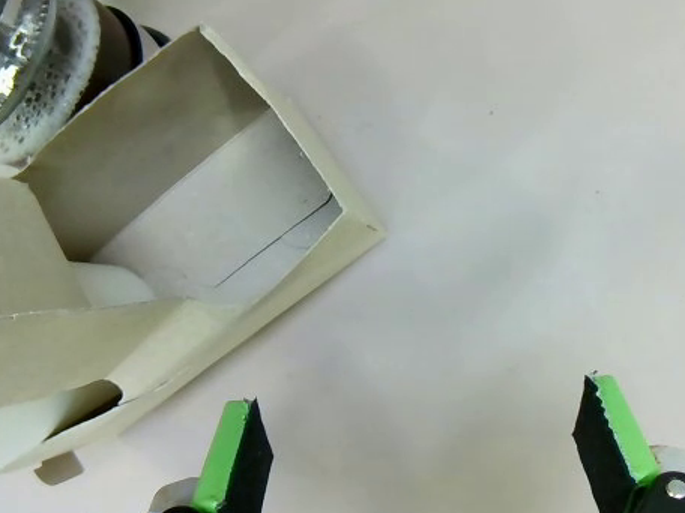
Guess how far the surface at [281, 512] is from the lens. The depth is 0.242 metres.
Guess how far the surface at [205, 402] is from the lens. The depth is 0.255 metres.
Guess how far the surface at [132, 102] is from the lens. The depth is 0.187 metres.
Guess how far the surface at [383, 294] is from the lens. The depth is 0.240 metres.
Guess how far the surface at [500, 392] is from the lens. The depth is 0.225 metres.
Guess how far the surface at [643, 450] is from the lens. The depth is 0.096 metres.
